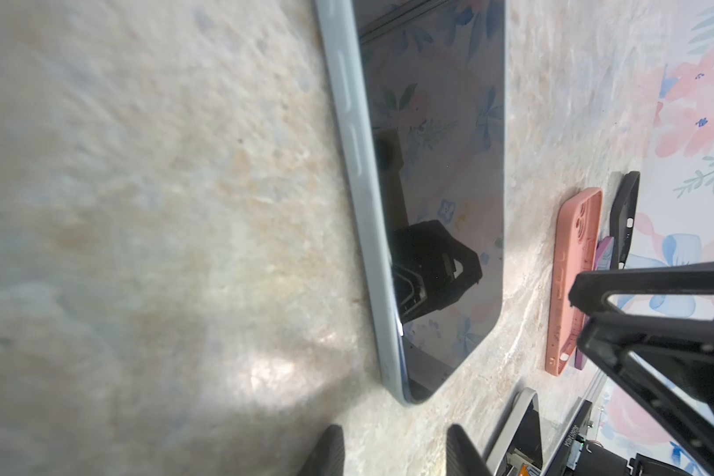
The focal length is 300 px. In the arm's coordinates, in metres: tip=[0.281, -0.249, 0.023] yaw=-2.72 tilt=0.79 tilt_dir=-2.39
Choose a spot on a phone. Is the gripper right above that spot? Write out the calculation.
Phone: at (417, 57)
Where the gripper would land: (361, 417)
Gap right in the image ≈ 0.017 m
Gap up in the image ≈ 0.108 m
Image right, in the arm's axes = (cos(yaw), sin(yaw)) = (cos(-2.72), sin(-2.72)) = (-0.912, -0.409)
Image up, in the arm's axes = (-sin(yaw), cos(yaw)) = (0.409, -0.912)
Move = gap right × image right + gap up × image up = 0.017 × (-0.912, -0.409) + 0.108 × (0.409, -0.912) = (0.029, -0.105) m
Target = tip + move = (0.281, -0.249) + (0.029, -0.105) = (0.310, -0.354) m
Distance to move = √(0.029² + (-0.105)²) = 0.109 m
Lined up (within 0.02 m)? 0.109 ≥ 0.02, so no
